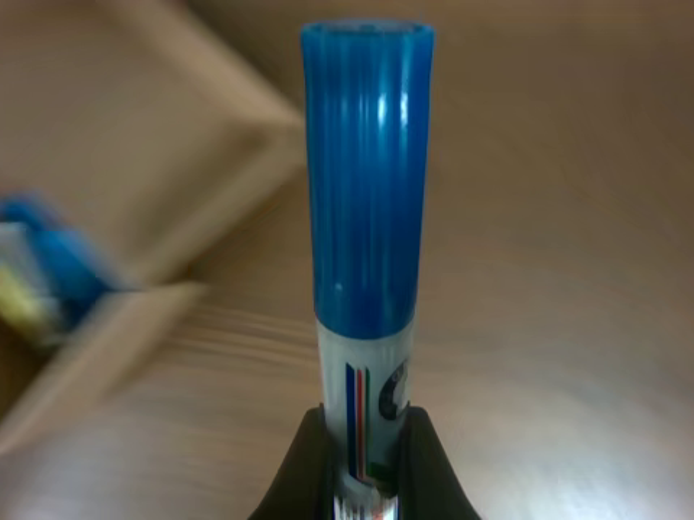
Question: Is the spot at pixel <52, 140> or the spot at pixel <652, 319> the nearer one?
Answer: the spot at pixel <652, 319>

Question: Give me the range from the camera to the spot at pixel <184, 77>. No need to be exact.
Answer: 0.37 metres

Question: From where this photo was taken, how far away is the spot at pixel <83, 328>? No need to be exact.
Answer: 0.36 metres

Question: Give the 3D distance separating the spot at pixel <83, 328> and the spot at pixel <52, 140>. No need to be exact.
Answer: 0.15 metres

